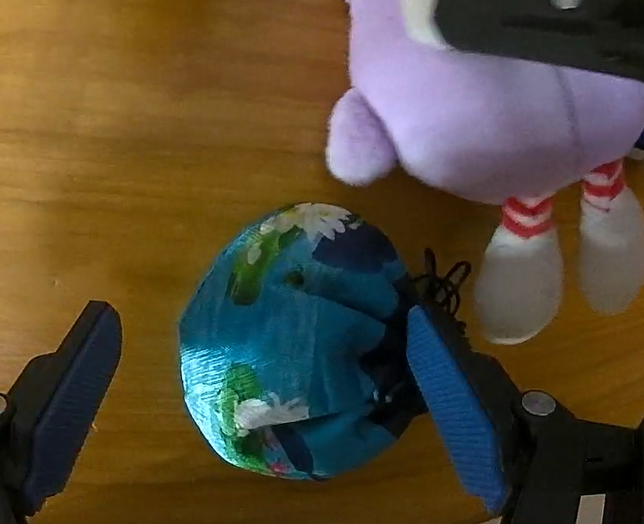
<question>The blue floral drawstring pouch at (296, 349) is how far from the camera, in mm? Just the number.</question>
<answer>103</answer>
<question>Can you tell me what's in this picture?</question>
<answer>A blue floral pouch with a dark cord sits between two gripper fingers on a wooden surface, with a light purple plush toy nearby.</answer>
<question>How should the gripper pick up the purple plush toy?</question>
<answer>Close gently around its soft body rather than pulling on its thin legs.</answer>
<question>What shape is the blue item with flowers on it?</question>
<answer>It is roundish, like a slightly lumpy ball.</answer>
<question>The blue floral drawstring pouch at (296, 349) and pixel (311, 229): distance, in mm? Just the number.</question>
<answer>29</answer>
